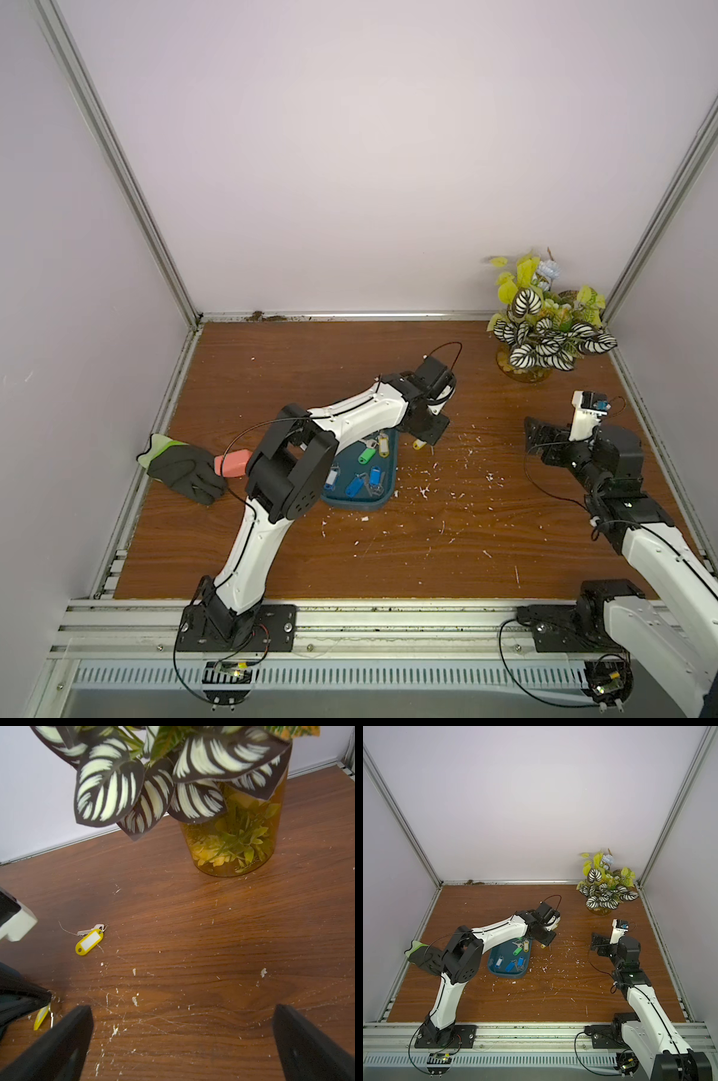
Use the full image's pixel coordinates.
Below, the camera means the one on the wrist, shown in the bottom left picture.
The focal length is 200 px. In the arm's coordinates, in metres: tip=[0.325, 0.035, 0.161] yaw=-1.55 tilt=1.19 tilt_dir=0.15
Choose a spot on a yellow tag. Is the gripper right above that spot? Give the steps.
Yellow tag: at (40, 1018)
Where the gripper would land: (225, 1054)
Offset right in the image ~ -0.241 m
Offset up in the image ~ 0.042 m
Image right, in the arm's axes = (cos(yaw), sin(yaw)) = (cos(-1.55), sin(-1.55)) = (0.021, -1.000)
Image up, in the arm's axes = (-sin(yaw), cos(yaw)) = (1.000, 0.021)
Move = offset right * image right + offset up * image up = -0.241 * (0.021, -1.000) + 0.042 * (1.000, 0.021) = (0.037, 0.242) m
Target = tip + move = (0.325, 0.035) + (0.037, 0.242) = (0.362, 0.277) m
Distance to move = sqrt(0.037**2 + 0.242**2) = 0.245 m
Lined up (within 0.02 m)? 0.245 >= 0.02, so no
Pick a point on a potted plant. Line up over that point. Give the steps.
Potted plant: at (232, 843)
Where the gripper would land: (225, 1054)
Offset right in the image ~ 0.052 m
Offset up in the image ~ 0.214 m
Image right, in the arm's axes = (cos(yaw), sin(yaw)) = (cos(-1.55), sin(-1.55)) = (0.021, -1.000)
Image up, in the arm's axes = (-sin(yaw), cos(yaw)) = (1.000, 0.021)
Move = offset right * image right + offset up * image up = 0.052 * (0.021, -1.000) + 0.214 * (1.000, 0.021) = (0.215, -0.048) m
Target = tip + move = (0.325, 0.035) + (0.215, -0.048) = (0.540, -0.013) m
Distance to move = sqrt(0.215**2 + (-0.048)**2) = 0.220 m
Lined up to begin with (within 0.02 m)? 0.220 >= 0.02, so no
